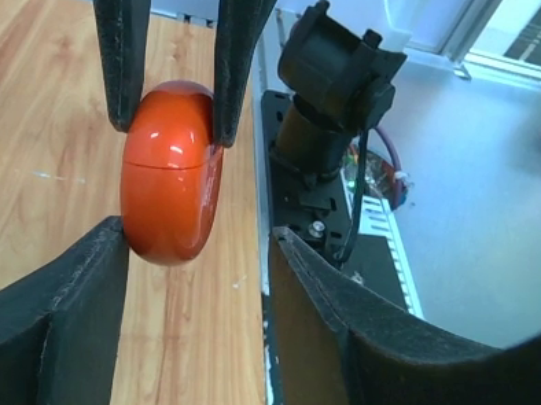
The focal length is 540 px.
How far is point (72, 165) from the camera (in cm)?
44.0
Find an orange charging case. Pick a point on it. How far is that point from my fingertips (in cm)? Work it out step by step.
Where the fingertips would meet: pixel (195, 232), depth ≈ 14.9 cm
Orange charging case: pixel (172, 159), depth ≈ 12.1 cm
Forward = object depth - fingertip depth = 12.1 - 14.9 = -2.8 cm
Right of the fingertips ≈ -0.5 cm
Down from the fingertips ≈ -2.0 cm
Straight-line distance = √(forward² + right² + down²) = √((-2.8)² + (-0.5)² + (-2.0)²) = 3.5 cm
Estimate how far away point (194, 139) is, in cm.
12.4
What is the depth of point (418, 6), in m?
0.374
